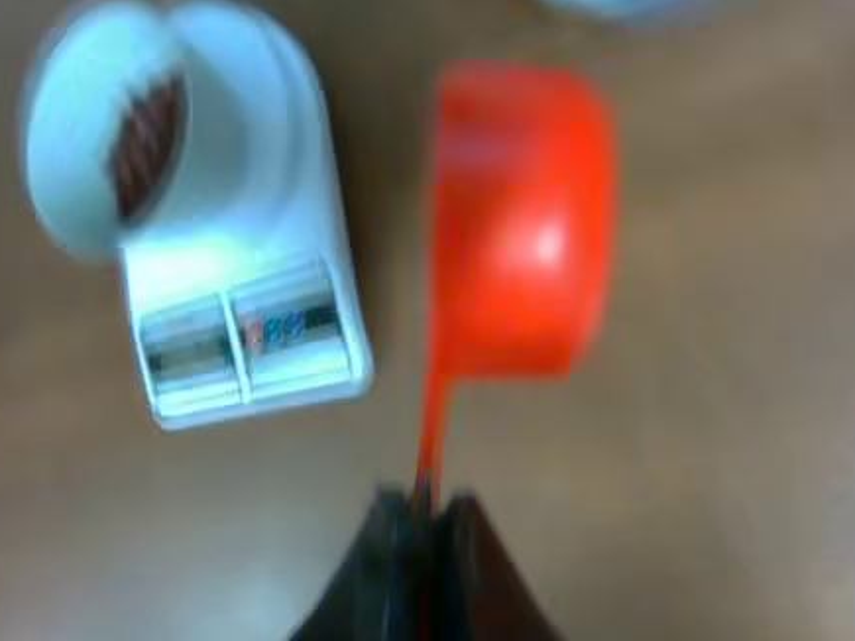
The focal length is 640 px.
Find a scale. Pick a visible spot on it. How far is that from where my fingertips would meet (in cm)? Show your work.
Where the fingertips would meet: at (437, 520), depth ≈ 9.5 cm
Scale: at (183, 181), depth ≈ 28.8 cm
Ahead = object depth − fingertip depth = 28.8 − 9.5 = 19.3 cm
Right of the fingertips ≈ -11.5 cm
Down from the fingertips ≈ -8.2 cm
Distance = √(ahead² + right² + down²) = √(19.3² + (-11.5)² + (-8.2)²) = 23.9 cm
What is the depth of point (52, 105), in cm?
33.4
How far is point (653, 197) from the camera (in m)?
0.273
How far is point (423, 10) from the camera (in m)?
0.329
